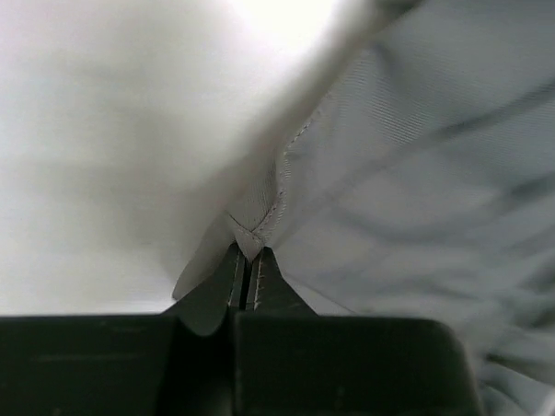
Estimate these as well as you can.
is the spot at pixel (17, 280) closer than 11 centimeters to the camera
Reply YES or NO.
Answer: NO
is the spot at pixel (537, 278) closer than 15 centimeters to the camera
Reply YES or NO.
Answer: NO
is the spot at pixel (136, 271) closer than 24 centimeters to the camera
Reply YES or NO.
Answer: YES
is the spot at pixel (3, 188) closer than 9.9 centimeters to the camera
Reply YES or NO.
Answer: NO
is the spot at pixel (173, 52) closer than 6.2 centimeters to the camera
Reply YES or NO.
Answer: NO
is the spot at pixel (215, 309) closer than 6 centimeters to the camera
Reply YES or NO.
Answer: NO
